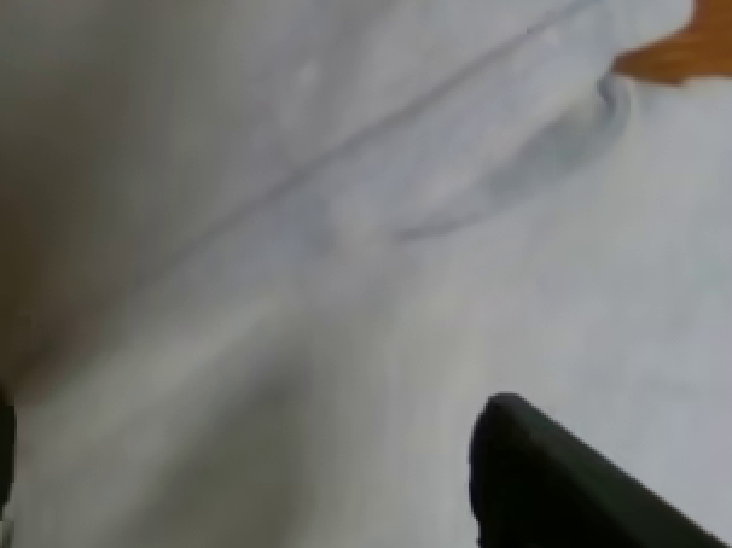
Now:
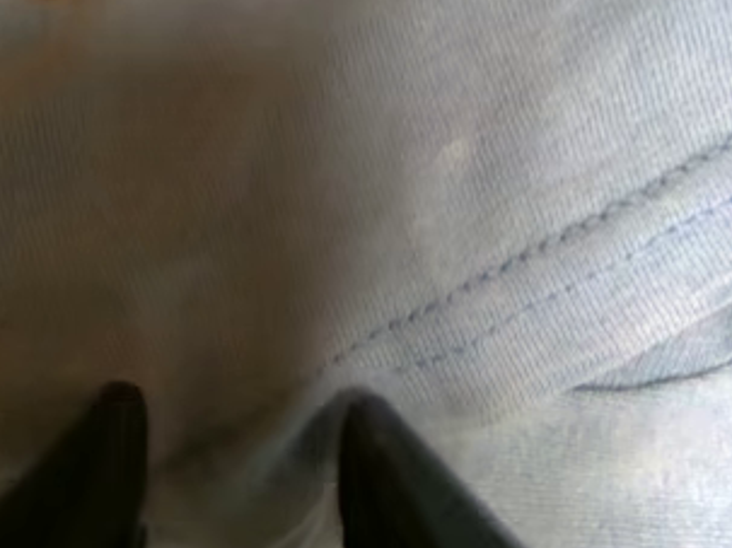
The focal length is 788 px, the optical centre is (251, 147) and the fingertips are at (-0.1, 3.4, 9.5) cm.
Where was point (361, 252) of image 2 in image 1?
[247, 134]
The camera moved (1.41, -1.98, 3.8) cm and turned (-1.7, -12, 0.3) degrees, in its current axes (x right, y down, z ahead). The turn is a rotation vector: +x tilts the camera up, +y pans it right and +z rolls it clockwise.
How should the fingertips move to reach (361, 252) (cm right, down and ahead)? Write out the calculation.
Same point in image 1: (247, 134)
Lens distortion: small
Without the rotation = (247, 134) rotated by (1.7, 12, -0.3) degrees = (414, 110)
Parallax in y = 110 − 252 = -142 px
Pixels from centre = 110 − 147 = -37 px
Depth = (focal length × move down − pixels from centre × move ahead) / parallax = (788 × (-1.98) − (-37) × 3.8) / (-142) = (-1560.24 − (-140.6)) / (-142) = -1419.64 / (-142) = 10.0 cm
Right of the camera = (x − centre x) × depth / focal length = (361 − 251) × 10.0 / 788 = 1.4 cm
Down from the camera = (y − centre y) × depth / focal length = (252 − 147) × 10.0 / 788 = 1.3 cm
Offset = (right, down, depth) − fingertips = (1.4, 1.3, 10.0) − (-0.1, 3.4, 9.5) = (1.5, -2.1, 0.5) cm
Would the fingertips close on that exact spot? maybe
